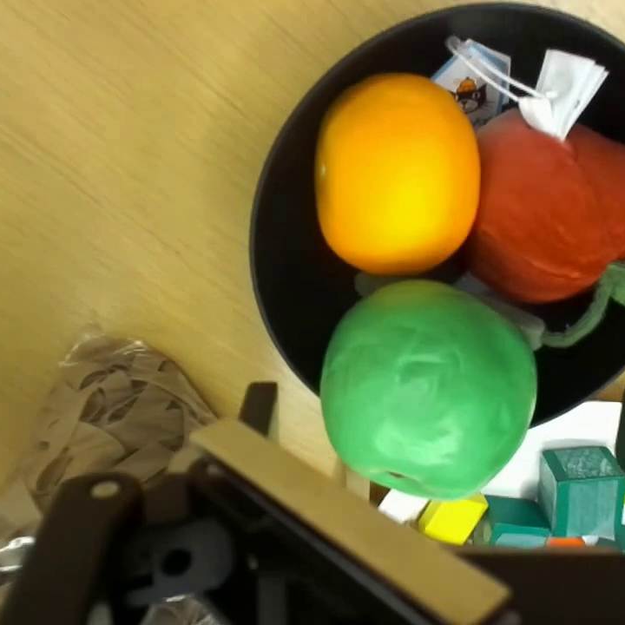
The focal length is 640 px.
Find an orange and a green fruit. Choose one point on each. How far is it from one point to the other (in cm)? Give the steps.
Orange: at (398, 174), depth ~ 21.8 cm
Green fruit: at (429, 391), depth ~ 19.9 cm
Gap in the image plane ~ 7.2 cm
Depth gap = 21.8 - 19.9 = 1.9 cm
Straight-line distance = sqrt(gap in the image plane**2 + depth gap**2) = sqrt(7.2**2 + 1.9**2) = 7.4 cm
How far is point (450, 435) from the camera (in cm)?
20.0
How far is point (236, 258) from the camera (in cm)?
30.9
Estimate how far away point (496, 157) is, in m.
0.239
